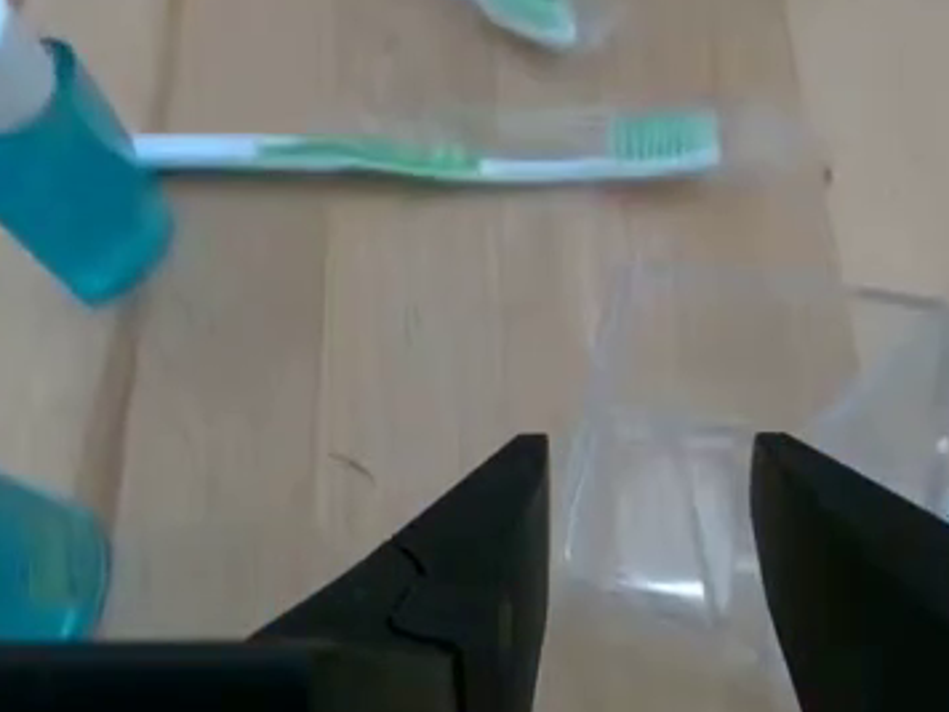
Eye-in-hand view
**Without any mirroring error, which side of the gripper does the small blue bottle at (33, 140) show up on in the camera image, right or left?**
Left.

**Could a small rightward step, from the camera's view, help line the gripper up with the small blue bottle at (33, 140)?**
No.

